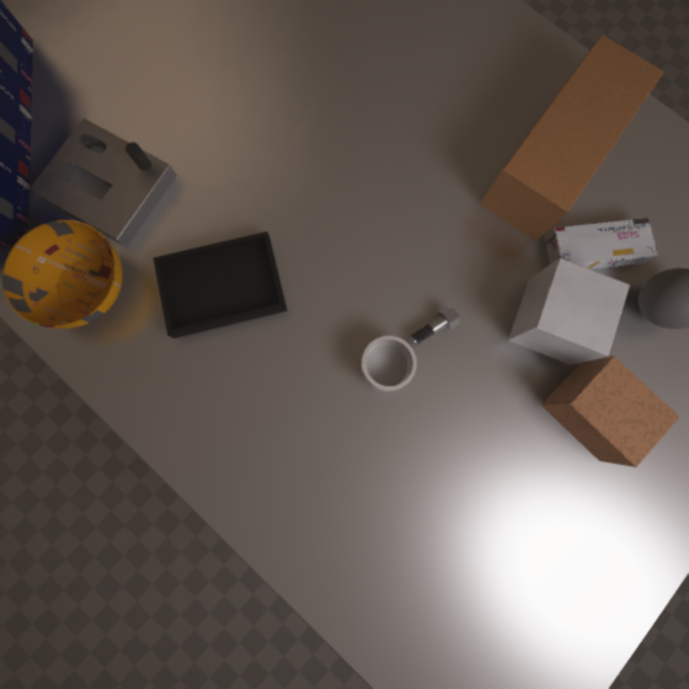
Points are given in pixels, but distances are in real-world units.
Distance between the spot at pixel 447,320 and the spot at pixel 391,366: 0.07 m
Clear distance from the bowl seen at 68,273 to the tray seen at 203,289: 0.03 m
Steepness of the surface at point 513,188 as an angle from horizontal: 90 degrees
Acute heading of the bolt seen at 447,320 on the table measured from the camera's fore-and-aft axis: 53 degrees
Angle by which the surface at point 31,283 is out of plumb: 36 degrees
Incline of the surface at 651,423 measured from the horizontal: 0 degrees
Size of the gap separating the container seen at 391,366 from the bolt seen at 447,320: 0.01 m
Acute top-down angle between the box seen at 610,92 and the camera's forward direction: 32 degrees
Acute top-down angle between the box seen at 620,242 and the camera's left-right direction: 7 degrees
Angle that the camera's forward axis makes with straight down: 10 degrees
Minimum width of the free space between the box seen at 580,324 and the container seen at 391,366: 0.10 m
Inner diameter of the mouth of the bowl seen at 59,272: 0.10 m
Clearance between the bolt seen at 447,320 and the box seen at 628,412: 0.11 m
